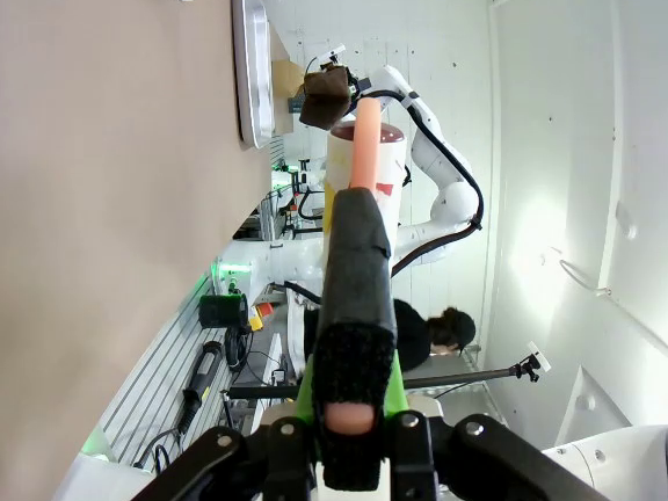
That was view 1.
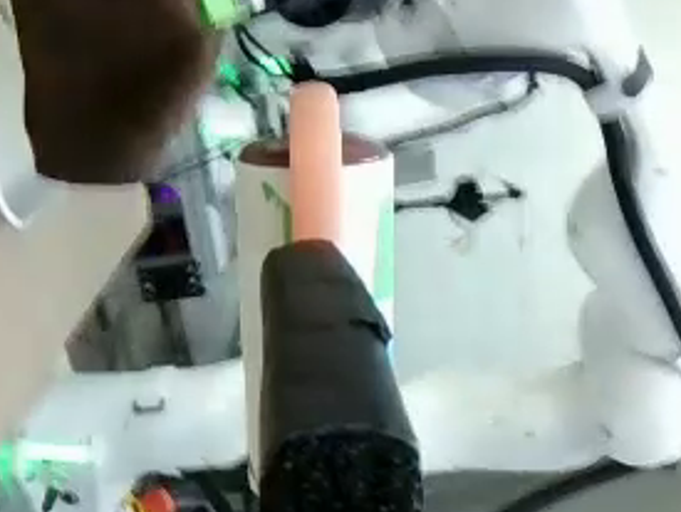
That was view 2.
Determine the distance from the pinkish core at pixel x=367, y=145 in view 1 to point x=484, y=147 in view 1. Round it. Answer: 448 centimetres
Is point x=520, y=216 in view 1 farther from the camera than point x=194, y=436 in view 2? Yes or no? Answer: Yes
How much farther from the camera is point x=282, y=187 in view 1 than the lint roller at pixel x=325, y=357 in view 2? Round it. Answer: 224 centimetres
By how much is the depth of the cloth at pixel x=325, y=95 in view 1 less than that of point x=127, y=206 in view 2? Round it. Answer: 15 centimetres
